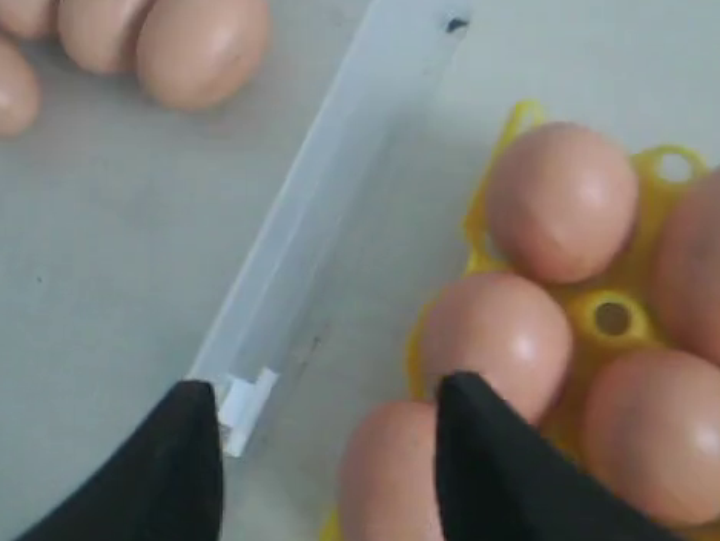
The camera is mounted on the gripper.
Question: Measure the point at column 353, row 487 to the point at column 644, row 140, straight line. [cm] Leave out the unit.
Answer: 16.1

Question: What is the Euclidean distance between the point at column 591, row 340 and the point at column 481, row 169, in cm? Leave out the unit.
Answer: 9.2

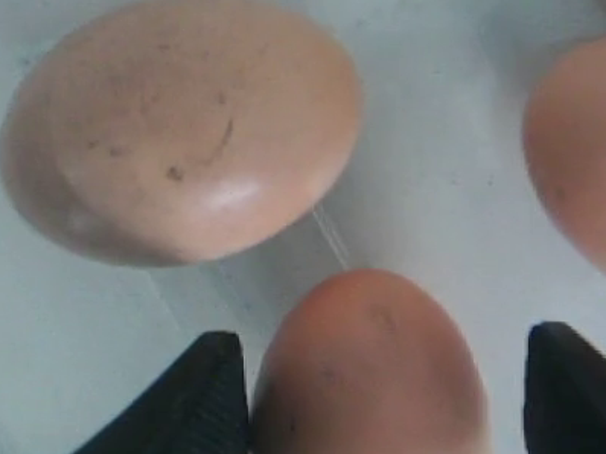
Question: Measure the point at column 579, row 183 to the point at column 229, row 147, straight line. [cm] Leave out the unit.
Answer: 5.3

Question: What is the Euclidean distance between the point at column 197, row 195 and the point at column 521, row 317, in cm? Leave out the unit.
Answer: 8.2

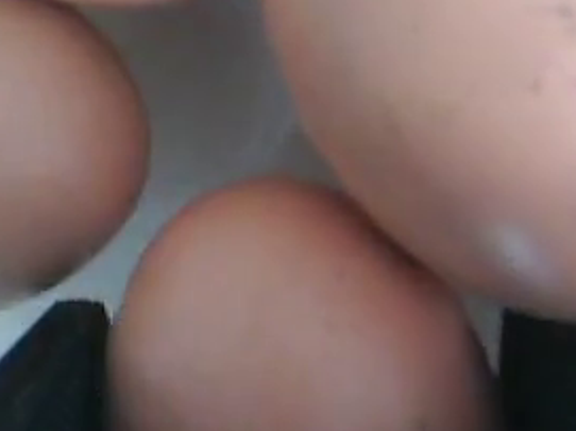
Question: Measure the point at column 241, row 151 to the point at column 470, row 398, straight line. [cm] Leave out the unit.
Answer: 5.4

Question: What is the Euclidean distance between the point at column 387, row 43 and the point at column 145, row 126, in cm? Leave out the unit.
Answer: 3.8

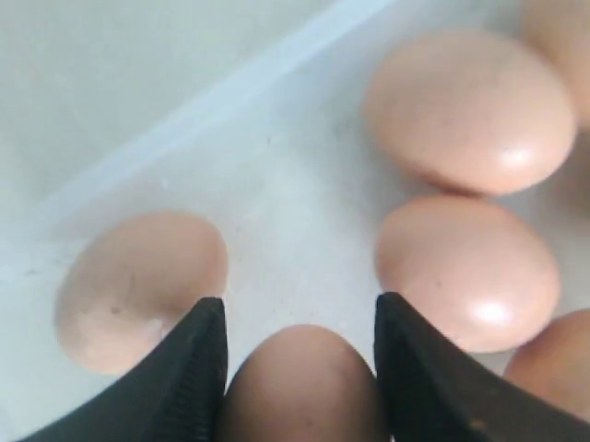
Question: Measure the point at column 305, row 220 to the point at column 256, row 62, straight line. [cm] Leave out the unit.
Answer: 6.0

Question: What is the Euclidean distance between the point at column 536, row 409 and the point at column 539, row 188, in cm? Leave out the unit.
Answer: 11.7

